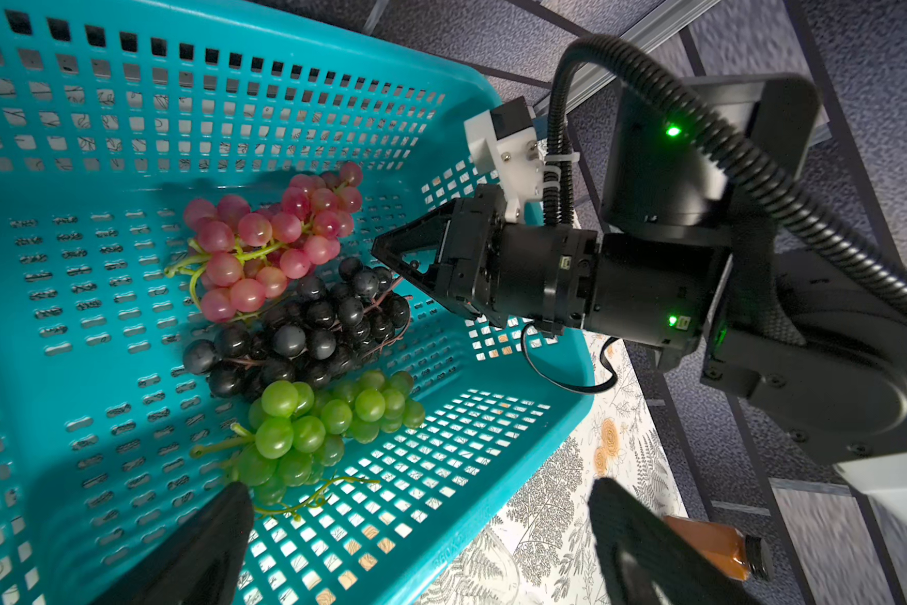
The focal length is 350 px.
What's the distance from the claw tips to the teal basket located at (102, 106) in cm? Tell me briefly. Something like 21.1 cm.
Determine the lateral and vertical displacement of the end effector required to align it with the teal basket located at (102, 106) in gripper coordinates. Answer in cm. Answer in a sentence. Go 14.7 cm to the left and 8.9 cm up.
